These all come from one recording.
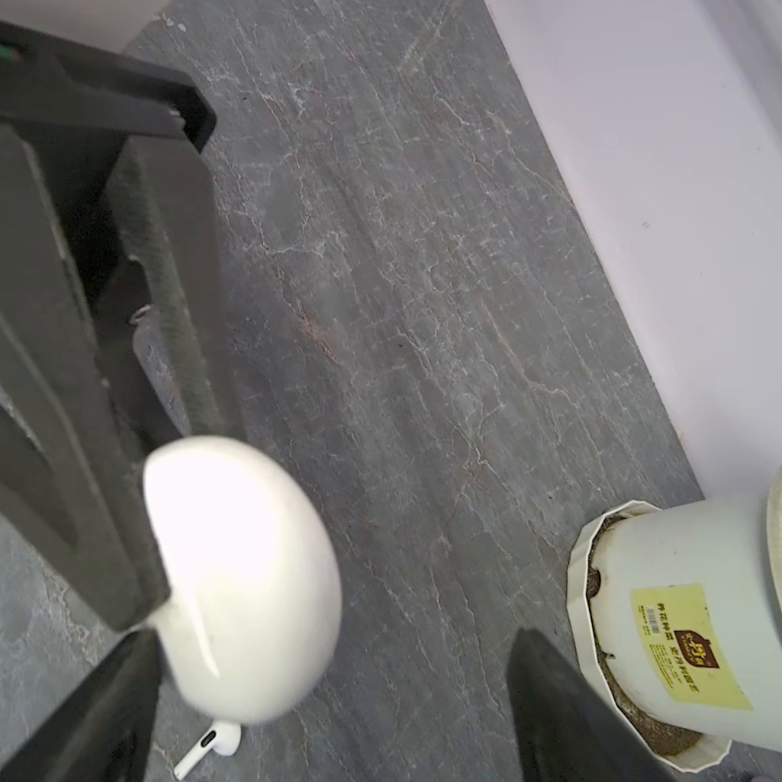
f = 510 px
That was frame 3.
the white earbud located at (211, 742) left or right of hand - left
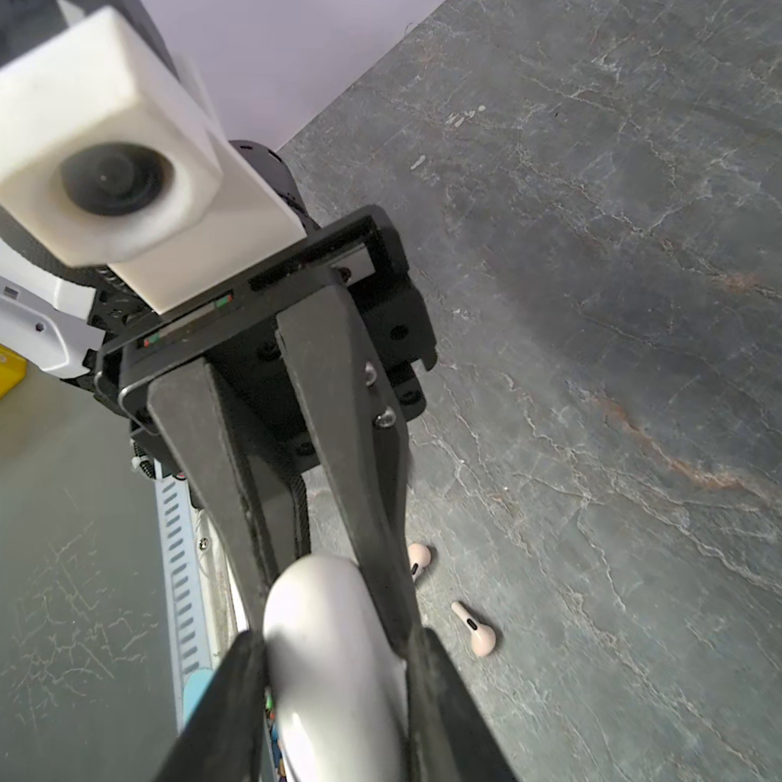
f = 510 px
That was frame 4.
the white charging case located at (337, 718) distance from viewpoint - 8 centimetres
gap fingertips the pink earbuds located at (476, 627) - 24 centimetres
